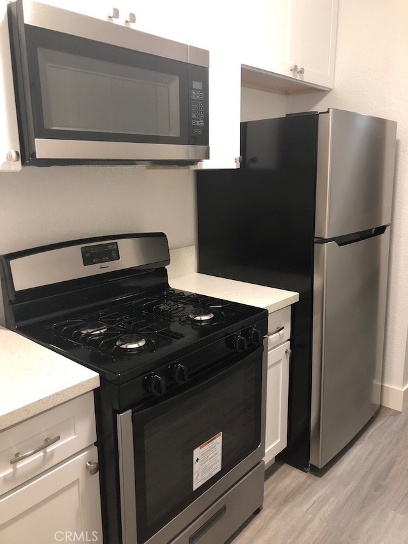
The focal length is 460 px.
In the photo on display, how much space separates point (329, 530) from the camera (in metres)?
1.82

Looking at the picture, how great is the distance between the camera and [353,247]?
79.9 inches

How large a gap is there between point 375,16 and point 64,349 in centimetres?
222

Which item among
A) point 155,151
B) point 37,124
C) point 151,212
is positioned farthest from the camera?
point 151,212

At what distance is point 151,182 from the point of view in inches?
82.0

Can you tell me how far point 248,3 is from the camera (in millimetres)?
1861

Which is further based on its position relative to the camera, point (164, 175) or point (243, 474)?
point (164, 175)

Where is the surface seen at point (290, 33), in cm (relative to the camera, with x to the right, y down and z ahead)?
(39, -109, 210)

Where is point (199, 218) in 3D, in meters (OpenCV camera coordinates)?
(-0.02, -0.27, 2.31)

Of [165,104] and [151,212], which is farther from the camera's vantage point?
[151,212]

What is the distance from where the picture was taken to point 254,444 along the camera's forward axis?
1.78 meters

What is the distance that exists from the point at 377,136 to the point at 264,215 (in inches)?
25.1

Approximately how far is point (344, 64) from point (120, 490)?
2.30m

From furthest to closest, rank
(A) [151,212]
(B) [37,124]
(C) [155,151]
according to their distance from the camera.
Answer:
1. (A) [151,212]
2. (C) [155,151]
3. (B) [37,124]

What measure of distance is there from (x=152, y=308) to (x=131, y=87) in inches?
31.1

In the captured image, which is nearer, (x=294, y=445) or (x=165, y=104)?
(x=165, y=104)

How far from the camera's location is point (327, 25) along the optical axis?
2361 millimetres

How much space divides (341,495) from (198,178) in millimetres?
1595

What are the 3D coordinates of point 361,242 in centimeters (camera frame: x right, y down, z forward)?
(72, -13, 209)

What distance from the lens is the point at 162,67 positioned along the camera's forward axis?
1.50m

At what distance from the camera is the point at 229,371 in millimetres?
1551

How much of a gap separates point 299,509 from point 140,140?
5.29 ft

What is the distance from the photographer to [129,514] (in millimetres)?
1298
